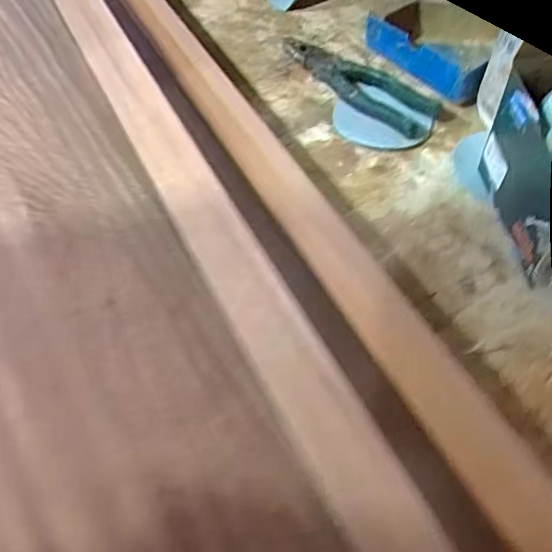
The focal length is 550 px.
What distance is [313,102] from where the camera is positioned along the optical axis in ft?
1.915

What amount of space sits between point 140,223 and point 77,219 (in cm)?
4.6

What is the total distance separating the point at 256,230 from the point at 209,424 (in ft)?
0.482

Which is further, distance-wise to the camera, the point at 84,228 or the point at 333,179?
the point at 333,179

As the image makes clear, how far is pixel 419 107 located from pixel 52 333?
0.415m

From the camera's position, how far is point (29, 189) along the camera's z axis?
43.6 centimetres

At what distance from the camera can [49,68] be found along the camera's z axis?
20.61 inches

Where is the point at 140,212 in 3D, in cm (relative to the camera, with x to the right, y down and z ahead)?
(-10.5, -4.9, 42.6)

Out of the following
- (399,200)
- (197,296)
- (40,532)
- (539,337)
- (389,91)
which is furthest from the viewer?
(389,91)

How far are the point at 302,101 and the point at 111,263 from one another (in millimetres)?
298

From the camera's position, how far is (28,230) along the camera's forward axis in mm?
414

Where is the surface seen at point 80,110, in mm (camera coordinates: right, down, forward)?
(-171, -145, 487)

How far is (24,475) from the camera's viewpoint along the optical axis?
1.031 feet

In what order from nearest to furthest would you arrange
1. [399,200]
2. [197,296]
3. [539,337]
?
[197,296] → [539,337] → [399,200]

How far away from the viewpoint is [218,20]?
2.295 ft

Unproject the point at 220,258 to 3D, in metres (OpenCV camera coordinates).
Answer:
(-0.040, -0.013, 0.397)

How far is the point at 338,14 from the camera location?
0.714 meters

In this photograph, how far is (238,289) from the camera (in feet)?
1.260

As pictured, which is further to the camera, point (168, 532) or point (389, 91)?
point (389, 91)

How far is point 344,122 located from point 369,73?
0.073m

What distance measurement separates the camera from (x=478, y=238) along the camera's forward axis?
0.481 meters

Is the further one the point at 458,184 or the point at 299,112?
the point at 299,112

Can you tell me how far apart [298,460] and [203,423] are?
0.061 m
